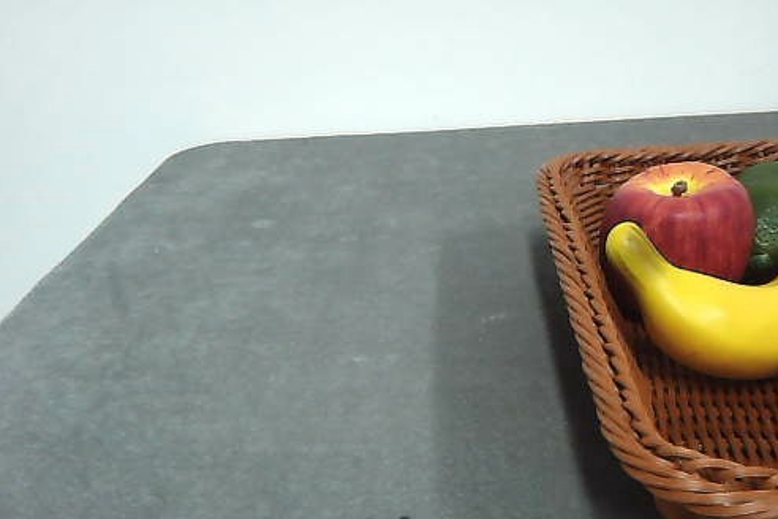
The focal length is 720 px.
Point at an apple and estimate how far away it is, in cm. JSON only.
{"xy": [691, 208], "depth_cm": 32.1}
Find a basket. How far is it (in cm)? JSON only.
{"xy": [723, 494], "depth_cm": 20.1}
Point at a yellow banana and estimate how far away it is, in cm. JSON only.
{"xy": [723, 328], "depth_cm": 28.4}
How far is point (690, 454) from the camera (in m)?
0.208
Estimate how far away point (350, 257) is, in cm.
48.0
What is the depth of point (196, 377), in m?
0.372
